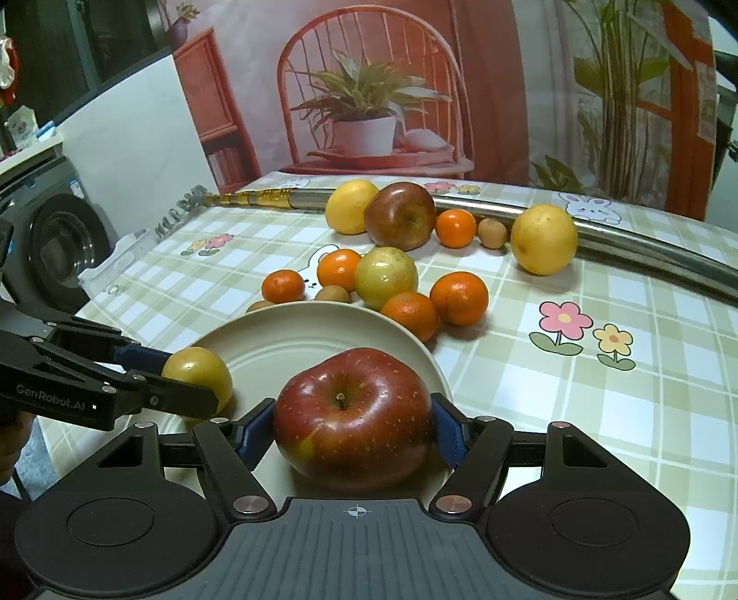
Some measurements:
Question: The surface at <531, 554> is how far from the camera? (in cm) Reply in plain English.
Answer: From the lens, the surface at <531, 554> is about 4.1cm away.

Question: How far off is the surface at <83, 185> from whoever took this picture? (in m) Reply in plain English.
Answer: The distance from the camera to the surface at <83, 185> is 1.120m.

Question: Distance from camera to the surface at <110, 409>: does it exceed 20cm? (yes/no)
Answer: No.

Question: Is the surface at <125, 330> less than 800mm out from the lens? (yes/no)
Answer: Yes.

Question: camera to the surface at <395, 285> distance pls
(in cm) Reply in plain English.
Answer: From the viewpoint of this photo, the surface at <395, 285> is 23.4cm away.

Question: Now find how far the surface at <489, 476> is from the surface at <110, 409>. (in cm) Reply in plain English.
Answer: distance from the surface at <110, 409> to the surface at <489, 476> is roughly 14.6cm

